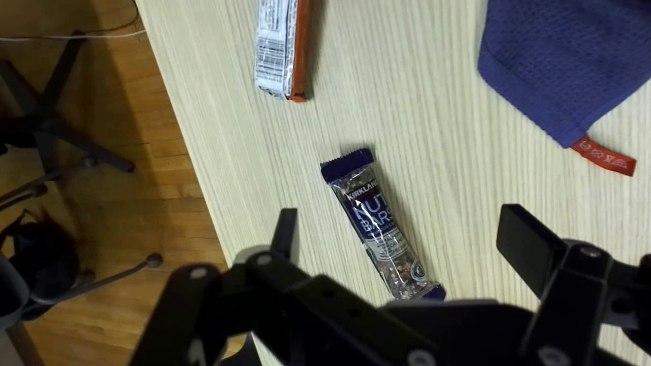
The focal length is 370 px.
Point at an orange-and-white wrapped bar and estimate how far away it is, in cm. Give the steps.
Position in the image: (277, 51)
Edges: (255, 48), (309, 51)
Size in the image = sqrt((309 - 255)**2 + (51 - 48)**2) = 54 px
True size ~ 4.4 cm
Distance = focal length * true size / size in the image = 370 * 4.4 / 54 = 30.1 cm
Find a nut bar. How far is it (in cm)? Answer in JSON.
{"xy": [382, 223], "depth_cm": 31.5}
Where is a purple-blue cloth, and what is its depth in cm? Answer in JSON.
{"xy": [565, 61], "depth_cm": 24.2}
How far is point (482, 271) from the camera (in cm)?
32.1
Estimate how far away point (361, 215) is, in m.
0.317
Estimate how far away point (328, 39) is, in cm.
30.5
